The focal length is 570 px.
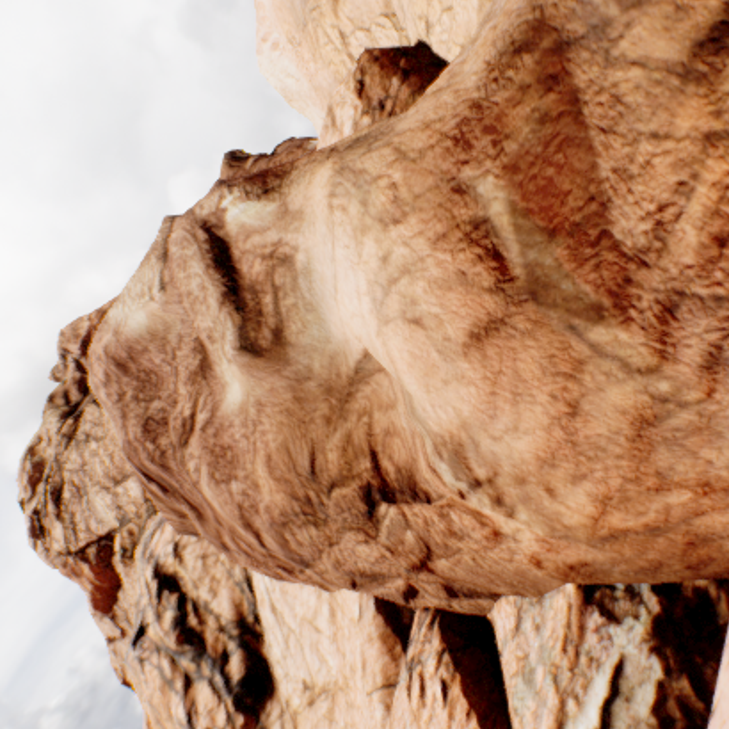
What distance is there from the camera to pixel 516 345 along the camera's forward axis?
5933 mm

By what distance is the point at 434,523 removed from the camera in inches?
327

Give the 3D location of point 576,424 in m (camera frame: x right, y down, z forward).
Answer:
(2.32, 0.64, 6.00)

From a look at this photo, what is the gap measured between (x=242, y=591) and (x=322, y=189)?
1148 centimetres

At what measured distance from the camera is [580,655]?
750cm

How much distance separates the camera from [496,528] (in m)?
7.53

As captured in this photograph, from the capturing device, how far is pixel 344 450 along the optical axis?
29.2ft

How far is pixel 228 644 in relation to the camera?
49.3ft

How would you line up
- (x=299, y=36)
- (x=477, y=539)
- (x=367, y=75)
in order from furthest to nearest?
(x=299, y=36), (x=367, y=75), (x=477, y=539)

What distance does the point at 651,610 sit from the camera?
7266 mm

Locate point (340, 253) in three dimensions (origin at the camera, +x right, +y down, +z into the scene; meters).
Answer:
(-0.28, -1.45, 7.31)

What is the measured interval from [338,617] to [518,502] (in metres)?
6.51

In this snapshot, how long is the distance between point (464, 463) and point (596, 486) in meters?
1.64

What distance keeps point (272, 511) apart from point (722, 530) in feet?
24.9

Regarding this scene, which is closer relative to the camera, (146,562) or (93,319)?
(146,562)

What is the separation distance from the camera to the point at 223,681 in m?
14.9

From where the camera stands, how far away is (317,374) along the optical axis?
365 inches

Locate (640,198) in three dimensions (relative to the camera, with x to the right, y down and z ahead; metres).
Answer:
(2.81, -1.69, 5.39)

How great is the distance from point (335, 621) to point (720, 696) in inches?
297

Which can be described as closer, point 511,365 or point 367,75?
point 511,365

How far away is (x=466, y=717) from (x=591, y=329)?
21.0 ft

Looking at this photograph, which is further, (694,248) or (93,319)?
(93,319)

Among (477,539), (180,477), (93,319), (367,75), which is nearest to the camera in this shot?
(477,539)
